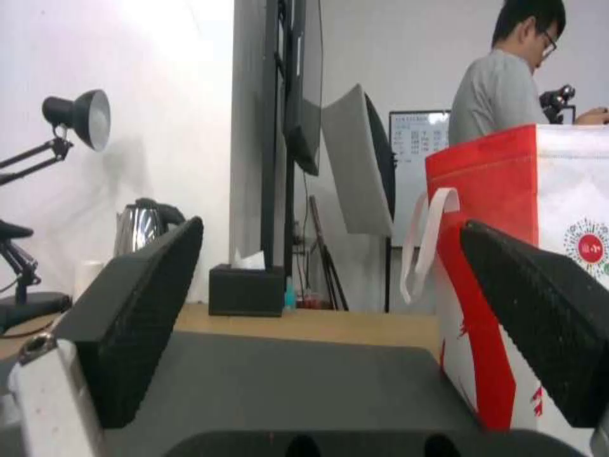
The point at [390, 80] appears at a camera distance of 317 centimetres.
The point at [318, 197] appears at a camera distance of 325 centimetres.
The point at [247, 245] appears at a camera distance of 111 centimetres.
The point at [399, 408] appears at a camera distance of 45 centimetres.
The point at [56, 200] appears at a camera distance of 101 centimetres.
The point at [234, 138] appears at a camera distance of 98 centimetres.
